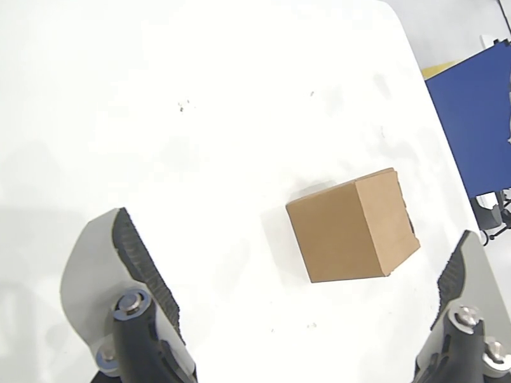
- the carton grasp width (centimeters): 11.1
